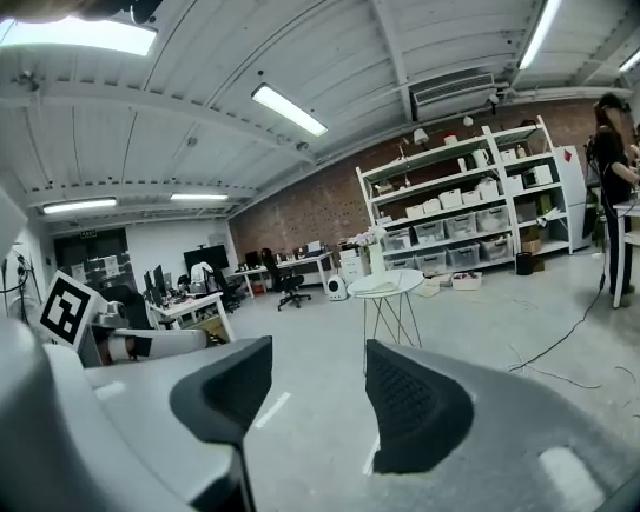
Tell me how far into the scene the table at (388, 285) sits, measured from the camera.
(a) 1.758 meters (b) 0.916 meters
b

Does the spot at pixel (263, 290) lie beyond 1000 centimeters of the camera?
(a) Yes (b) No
b

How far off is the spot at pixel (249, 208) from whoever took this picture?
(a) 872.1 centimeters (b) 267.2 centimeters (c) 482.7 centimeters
c

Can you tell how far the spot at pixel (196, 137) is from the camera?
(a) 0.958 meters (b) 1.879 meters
b

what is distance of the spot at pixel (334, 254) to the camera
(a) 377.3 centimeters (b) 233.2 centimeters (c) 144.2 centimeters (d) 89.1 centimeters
a

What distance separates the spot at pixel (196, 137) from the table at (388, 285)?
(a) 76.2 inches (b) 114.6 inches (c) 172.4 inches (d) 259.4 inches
b

